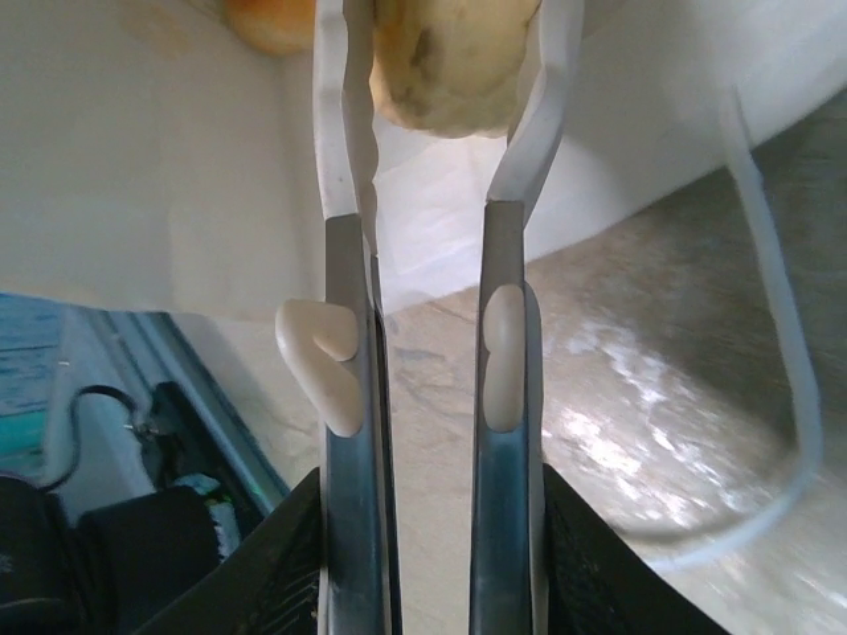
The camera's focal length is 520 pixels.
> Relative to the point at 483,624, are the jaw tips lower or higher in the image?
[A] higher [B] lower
[A]
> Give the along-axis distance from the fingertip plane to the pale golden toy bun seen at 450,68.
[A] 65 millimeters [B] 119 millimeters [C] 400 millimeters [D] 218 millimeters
[A]
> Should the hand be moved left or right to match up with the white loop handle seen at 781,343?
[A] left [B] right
[B]
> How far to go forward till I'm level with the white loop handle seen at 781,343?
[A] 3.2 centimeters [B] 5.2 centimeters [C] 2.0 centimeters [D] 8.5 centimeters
[A]
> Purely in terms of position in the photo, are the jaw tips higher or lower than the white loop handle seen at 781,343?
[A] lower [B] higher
[A]
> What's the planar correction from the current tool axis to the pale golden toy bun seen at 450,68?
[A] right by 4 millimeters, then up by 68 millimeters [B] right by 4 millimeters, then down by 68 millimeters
[A]
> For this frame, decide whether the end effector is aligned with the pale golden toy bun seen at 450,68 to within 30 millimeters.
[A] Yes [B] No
[B]
